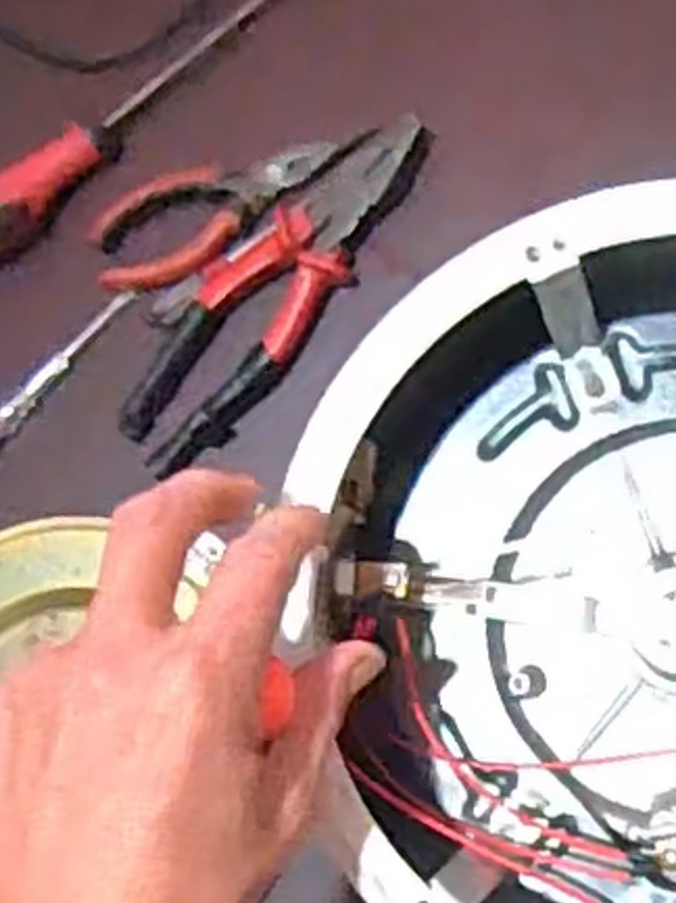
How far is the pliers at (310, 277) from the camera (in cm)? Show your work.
Edges: (405, 118), (151, 473)
True size parallel to the image plane: about 21.6 cm
Apparent size = sqrt((405 - 151)^2 + (473 - 118)^2) = 437 px
Focal length: about 1280 px
Depth = focal length * true size / apparent size = 1280 * 21.6 / 437 = 63.3 cm
